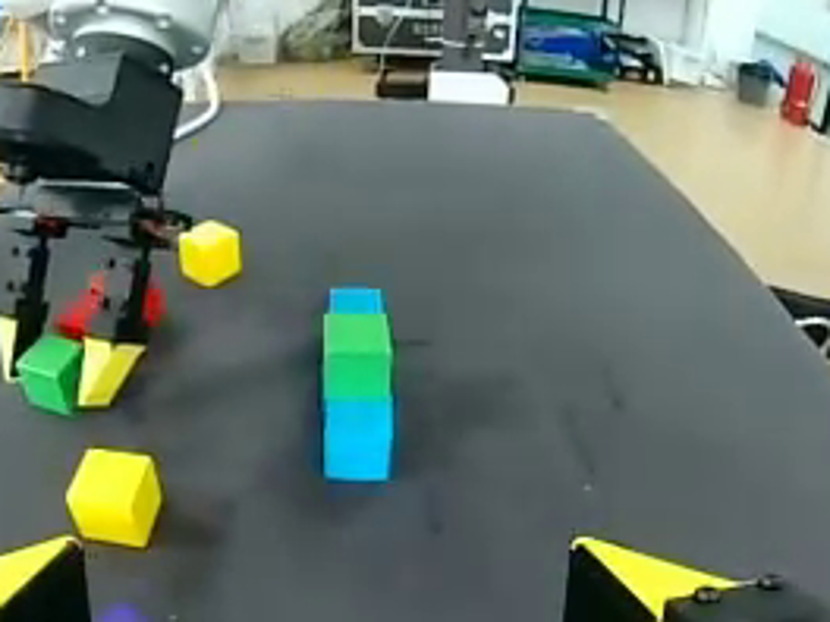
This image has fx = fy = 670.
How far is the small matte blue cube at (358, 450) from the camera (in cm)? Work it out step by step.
Physical span ≈ 3.8 cm
Opposite edges: (358, 400), (358, 479)
Span in the image = 479 - 400 = 79 px
Depth = focal length * physical span / span in the image = 670 * 3.8 / 79 = 32.2 cm
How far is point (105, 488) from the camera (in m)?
0.258
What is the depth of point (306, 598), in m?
0.252
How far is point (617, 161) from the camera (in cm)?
65.7
